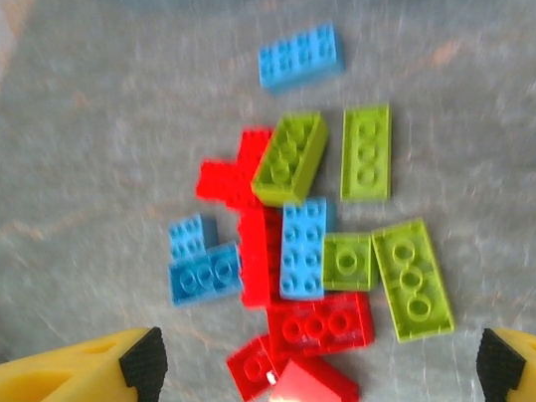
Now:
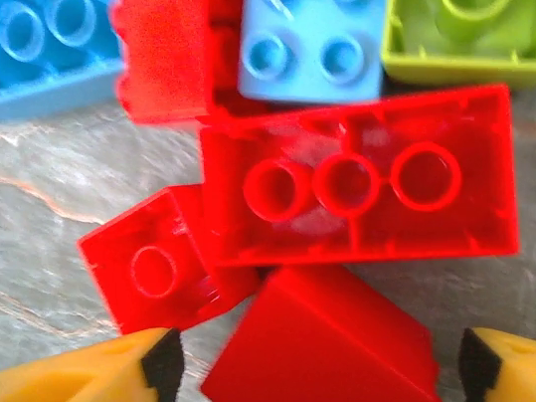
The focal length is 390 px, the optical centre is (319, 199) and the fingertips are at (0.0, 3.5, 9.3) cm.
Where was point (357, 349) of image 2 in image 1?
[318, 383]
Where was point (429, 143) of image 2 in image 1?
[338, 312]
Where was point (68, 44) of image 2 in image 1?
[222, 280]
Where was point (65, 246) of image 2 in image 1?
[208, 360]
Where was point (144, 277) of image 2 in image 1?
[249, 371]
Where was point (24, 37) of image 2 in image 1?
[206, 276]
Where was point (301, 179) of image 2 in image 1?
[300, 325]
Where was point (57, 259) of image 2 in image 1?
[204, 366]
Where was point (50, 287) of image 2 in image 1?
[200, 379]
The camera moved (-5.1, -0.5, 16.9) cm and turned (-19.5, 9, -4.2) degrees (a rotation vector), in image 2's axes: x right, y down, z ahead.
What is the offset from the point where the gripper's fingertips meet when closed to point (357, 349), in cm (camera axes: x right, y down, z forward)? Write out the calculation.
In image 1: (318, 383)
Lens distortion: small
With the camera's turn undone = (318, 383) rotated by (19.5, -9, 4.2) degrees = (251, 237)
Shift in y = 237 - 349 = -112 px
Pixels from centre = 237 - 199 = 38 px
Depth = (focal length * move down - pixels from centre * move ahead) / shift = (390 * (-0.5) - 38 * 16.9) / (-112) = (-195 - 642.2) / (-112) = -837.2 / (-112) = 7.5 cm
Right of the camera = (x - centre x) * depth / focal length = (357 - 319) * 7.5 / 390 = 0.7 cm
Down from the camera = (y - centre y) * depth / focal length = (349 - 199) * 7.5 / 390 = 2.9 cm
From the fingertips = (right, down, depth) - fingertips = (0.7, 2.9, 7.5) - (0.0, 3.5, 9.3) = (0.7, -0.6, -1.8) cm
Between the fingers? maybe
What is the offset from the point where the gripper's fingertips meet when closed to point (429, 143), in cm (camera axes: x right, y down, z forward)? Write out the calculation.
In image 1: (338, 312)
Lens distortion: small
With the camera's turn undone = (338, 312) rotated by (19.5, -9, 4.2) degrees = (273, 175)
Shift in x = 273 - 429 = -156 px
Pixels from centre = 273 - 319 = -46 px
Depth = (focal length * move right - pixels from centre * move ahead) / shift = (390 * (-5.1) - (-46) * 16.9) / (-156) = (-1989 - (-777.4)) / (-156) = -1211.6 / (-156) = 7.8 cm
Right of the camera = (x - centre x) * depth / focal length = (429 - 319) * 7.8 / 390 = 2.2 cm
Down from the camera = (y - centre y) * depth / focal length = (143 - 199) * 7.8 / 390 = -1.1 cm
From the fingertips = (right, down, depth) - fingertips = (2.2, -1.1, 7.8) - (0.0, 3.5, 9.3) = (2.2, -4.6, -1.5) cm
Between the fingers? no
